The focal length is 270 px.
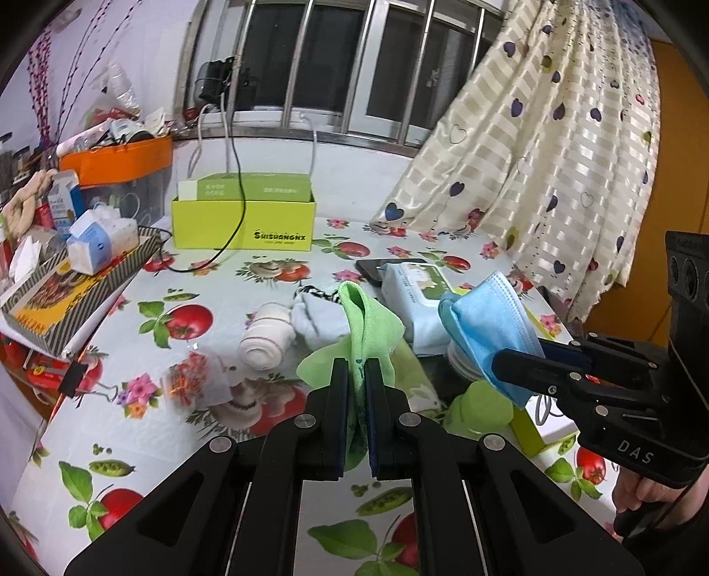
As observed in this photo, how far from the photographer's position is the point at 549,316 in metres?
0.426

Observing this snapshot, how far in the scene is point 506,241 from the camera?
71.5cm

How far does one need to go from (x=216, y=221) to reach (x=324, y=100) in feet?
1.462

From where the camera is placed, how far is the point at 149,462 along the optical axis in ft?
0.494

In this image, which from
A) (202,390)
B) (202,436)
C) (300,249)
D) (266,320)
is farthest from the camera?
(300,249)

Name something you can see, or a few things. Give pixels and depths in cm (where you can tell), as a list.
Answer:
- yellow-green box (247, 223): 44.8 cm
- cluttered striped tray (80, 293)
- masks (488, 328): 13.0 cm
- rolled white sock (266, 341): 24.5 cm
- white cloth (317, 319): 25.5 cm
- curtain (554, 155): 50.5 cm

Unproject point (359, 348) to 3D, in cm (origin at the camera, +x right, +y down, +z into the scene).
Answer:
(0.3, 2.2, 11.5)

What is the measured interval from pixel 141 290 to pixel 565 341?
28.16 inches

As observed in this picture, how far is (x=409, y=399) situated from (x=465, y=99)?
64.6 centimetres

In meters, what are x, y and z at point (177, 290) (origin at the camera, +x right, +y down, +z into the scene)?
(-0.256, -0.010, 0.340)

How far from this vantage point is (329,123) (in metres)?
0.613

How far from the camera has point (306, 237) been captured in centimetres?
49.0

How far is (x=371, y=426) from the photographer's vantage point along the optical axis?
7.8cm

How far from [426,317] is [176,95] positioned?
2.404ft

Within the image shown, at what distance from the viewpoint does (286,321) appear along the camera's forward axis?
269mm

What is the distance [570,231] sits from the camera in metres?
0.668

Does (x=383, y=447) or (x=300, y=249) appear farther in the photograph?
(x=300, y=249)
